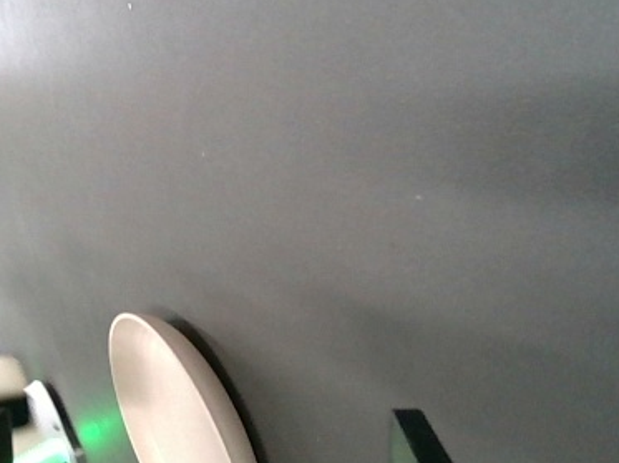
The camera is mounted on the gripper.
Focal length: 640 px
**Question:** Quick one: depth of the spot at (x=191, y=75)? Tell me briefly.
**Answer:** 0.320 m, roughly.

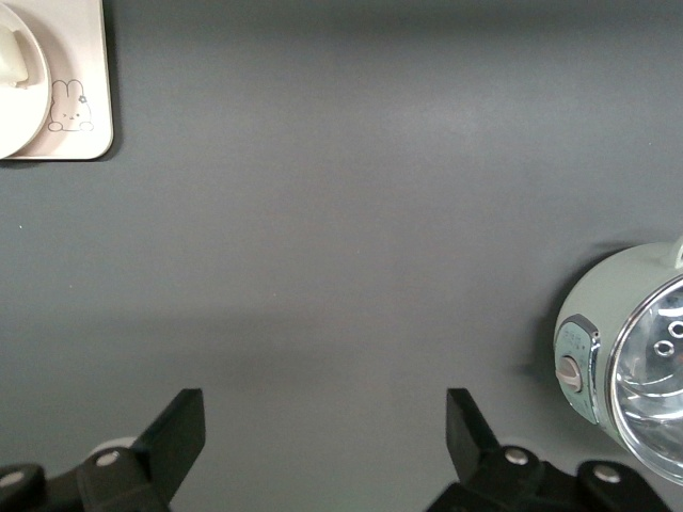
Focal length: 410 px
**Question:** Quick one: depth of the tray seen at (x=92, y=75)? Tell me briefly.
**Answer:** 0.510 m, roughly.

